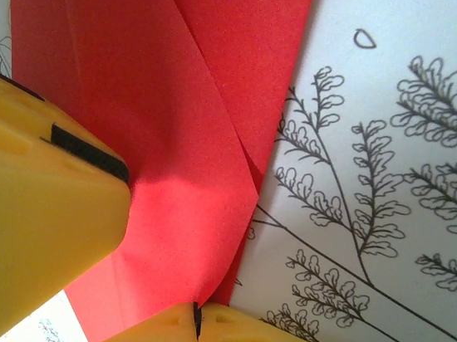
Operator: What forward distance along the gripper's axis separates the fingertips from the red sheet @ x=179, y=80? I need it in cm. Spell it out.
Robot: One centimetre.
Operator: What lateral offset separates the paper @ x=349, y=266 from the gripper's fingertips? I need it in cm. Spell it out.
Robot: Right: three centimetres.
Operator: What is the two-direction offset between the gripper axis and the red sheet @ x=179, y=80? I need it in cm. Spell it out.
Robot: Left: zero centimetres, then up: six centimetres.
